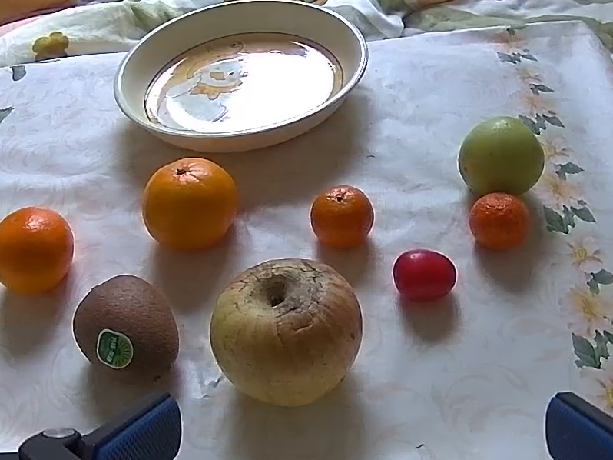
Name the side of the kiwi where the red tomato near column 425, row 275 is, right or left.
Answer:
right
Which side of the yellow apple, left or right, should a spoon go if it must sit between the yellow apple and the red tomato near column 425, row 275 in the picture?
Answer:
right
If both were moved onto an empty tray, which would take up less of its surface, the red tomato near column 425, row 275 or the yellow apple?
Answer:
the red tomato
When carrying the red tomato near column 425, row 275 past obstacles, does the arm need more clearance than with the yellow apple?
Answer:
no
